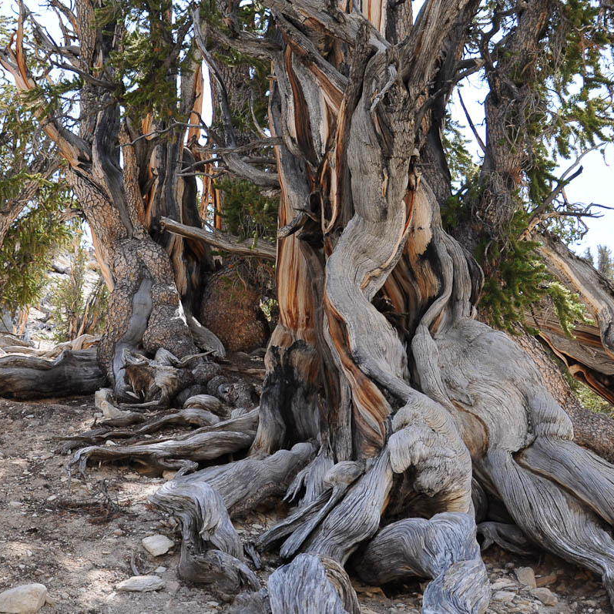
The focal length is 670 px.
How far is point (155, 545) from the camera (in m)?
3.191
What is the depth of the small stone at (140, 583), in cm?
279.7
